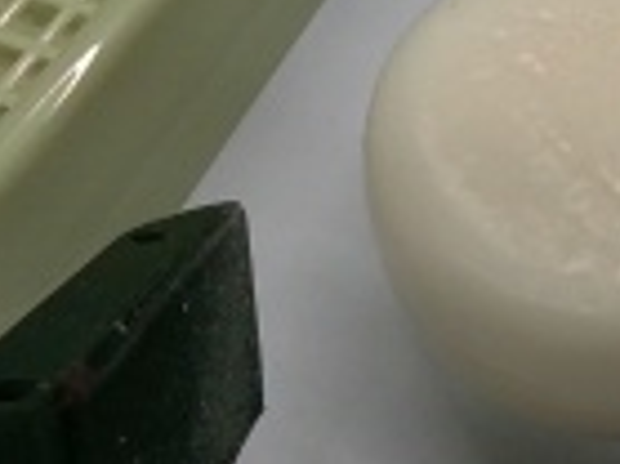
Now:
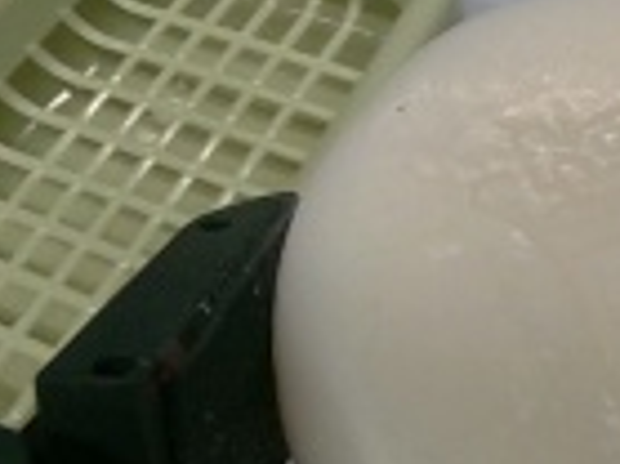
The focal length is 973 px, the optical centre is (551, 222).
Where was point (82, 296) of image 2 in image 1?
out of view
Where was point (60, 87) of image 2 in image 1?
out of view
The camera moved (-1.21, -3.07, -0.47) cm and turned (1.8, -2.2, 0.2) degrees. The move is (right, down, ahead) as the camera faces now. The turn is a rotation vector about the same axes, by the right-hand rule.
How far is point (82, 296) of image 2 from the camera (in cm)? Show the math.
In image 1: out of view, so can't triangulate
Depth by eye ≈ 15.6 cm
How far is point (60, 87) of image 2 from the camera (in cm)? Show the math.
In image 1: out of view, so can't triangulate
Depth by eye ≈ 18.1 cm
